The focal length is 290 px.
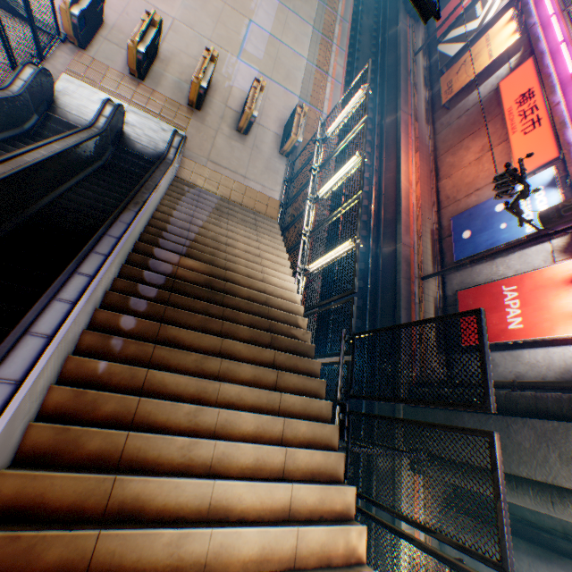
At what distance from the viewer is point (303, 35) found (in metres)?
15.9

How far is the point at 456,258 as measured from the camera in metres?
14.0

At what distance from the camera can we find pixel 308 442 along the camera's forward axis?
4.38 meters

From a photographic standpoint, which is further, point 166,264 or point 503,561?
point 166,264

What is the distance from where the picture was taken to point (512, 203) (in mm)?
9078

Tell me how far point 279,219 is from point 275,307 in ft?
18.9

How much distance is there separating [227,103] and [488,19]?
17327 millimetres

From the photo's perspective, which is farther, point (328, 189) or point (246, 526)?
point (328, 189)

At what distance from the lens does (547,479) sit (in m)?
7.37

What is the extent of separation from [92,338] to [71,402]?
92 cm

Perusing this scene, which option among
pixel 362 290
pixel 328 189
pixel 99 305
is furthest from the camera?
pixel 362 290

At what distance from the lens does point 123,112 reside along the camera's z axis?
9000 mm

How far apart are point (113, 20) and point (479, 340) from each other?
1544 centimetres

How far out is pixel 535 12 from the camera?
15375mm

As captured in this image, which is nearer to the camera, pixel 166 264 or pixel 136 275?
pixel 136 275

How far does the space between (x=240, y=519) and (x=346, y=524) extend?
1.36 m

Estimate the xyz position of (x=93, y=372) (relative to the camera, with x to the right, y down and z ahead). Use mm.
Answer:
(-2428, 1087, 3605)

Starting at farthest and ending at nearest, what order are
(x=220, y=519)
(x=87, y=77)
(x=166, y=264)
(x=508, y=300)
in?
1. (x=508, y=300)
2. (x=87, y=77)
3. (x=166, y=264)
4. (x=220, y=519)

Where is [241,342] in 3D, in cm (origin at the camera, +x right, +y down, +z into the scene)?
(-78, 101, 507)

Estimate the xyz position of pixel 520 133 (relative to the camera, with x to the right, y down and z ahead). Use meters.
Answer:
(11.14, -7.24, 13.59)

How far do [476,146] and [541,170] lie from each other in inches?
174

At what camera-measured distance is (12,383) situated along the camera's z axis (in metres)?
2.55

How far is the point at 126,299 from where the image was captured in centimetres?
468
